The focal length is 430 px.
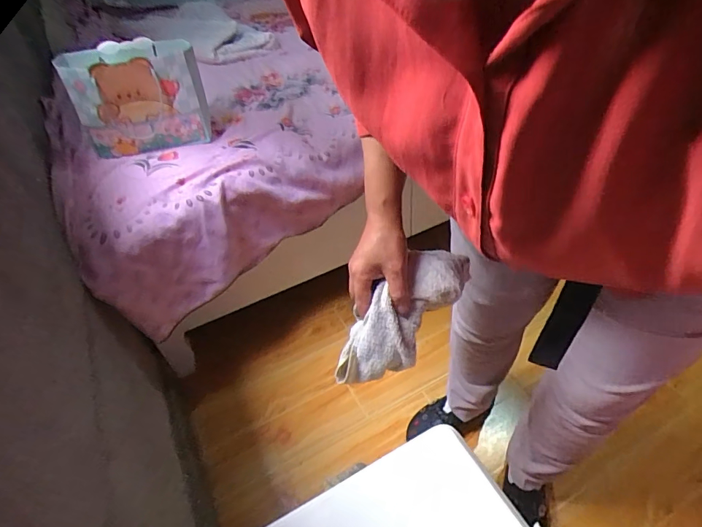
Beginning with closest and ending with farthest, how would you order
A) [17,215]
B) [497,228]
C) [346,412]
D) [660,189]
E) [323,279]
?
[660,189], [497,228], [17,215], [346,412], [323,279]

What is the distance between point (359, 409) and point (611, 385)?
0.643 m

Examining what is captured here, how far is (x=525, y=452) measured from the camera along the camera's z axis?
803mm

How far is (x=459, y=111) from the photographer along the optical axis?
0.224m

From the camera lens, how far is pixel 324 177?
36.78 inches

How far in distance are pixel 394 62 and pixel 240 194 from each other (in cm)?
66.7

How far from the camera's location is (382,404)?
106.7 cm

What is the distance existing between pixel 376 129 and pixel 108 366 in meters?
0.618

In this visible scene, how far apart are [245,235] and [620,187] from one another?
795 millimetres

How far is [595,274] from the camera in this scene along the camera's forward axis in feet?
0.809

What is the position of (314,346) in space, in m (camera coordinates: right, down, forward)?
(-0.106, 0.238, 1.229)

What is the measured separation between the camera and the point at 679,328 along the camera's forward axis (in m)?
0.480

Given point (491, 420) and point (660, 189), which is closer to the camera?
point (660, 189)

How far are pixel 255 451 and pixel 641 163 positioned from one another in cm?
104.4

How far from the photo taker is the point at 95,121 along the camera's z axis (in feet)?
2.625

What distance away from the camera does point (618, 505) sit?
0.876m

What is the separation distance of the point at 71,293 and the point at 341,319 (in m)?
0.739

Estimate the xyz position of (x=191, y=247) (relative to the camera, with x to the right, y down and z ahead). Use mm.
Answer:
(-309, -30, 828)

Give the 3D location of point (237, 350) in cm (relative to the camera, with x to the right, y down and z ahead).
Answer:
(-31.5, 24.2, 118.6)

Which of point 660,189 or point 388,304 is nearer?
point 660,189

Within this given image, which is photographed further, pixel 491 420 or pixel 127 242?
pixel 491 420

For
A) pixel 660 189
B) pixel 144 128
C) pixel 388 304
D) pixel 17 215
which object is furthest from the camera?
pixel 144 128

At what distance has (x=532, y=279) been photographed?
64.7 centimetres
